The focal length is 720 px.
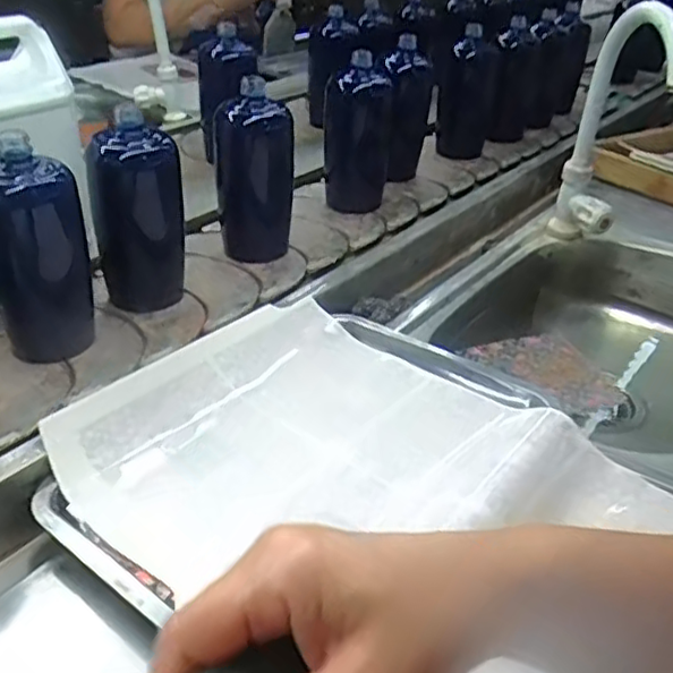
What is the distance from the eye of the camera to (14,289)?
601 mm

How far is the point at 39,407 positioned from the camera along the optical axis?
1.858ft

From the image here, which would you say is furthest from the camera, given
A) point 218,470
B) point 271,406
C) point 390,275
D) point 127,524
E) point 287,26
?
point 287,26

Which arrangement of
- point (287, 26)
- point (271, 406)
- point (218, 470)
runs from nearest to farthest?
1. point (218, 470)
2. point (271, 406)
3. point (287, 26)

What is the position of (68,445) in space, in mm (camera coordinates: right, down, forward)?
(-194, 79, 518)

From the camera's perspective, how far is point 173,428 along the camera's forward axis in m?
0.567

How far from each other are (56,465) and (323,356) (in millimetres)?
250

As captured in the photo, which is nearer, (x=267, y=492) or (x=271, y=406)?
(x=267, y=492)

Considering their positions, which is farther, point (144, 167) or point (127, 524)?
point (144, 167)

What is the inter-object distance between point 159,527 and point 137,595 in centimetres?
6.7

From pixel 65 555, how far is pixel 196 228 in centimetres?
48.7

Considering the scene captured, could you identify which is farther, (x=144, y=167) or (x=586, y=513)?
(x=144, y=167)

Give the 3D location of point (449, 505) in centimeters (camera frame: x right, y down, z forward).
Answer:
(7.6, 11.5, 48.5)

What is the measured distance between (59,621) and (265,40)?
5.389ft

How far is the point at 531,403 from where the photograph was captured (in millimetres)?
581

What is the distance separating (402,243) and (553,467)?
38.5cm

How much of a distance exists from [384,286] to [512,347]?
0.516 feet

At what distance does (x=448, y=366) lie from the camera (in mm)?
632

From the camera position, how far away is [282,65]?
176.2 cm

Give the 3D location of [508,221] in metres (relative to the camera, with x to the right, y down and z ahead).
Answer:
(0.257, -0.172, 1.072)

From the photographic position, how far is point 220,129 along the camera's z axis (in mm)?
755

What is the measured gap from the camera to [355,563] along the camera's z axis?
8.57 inches

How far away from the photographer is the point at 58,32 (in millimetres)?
2064
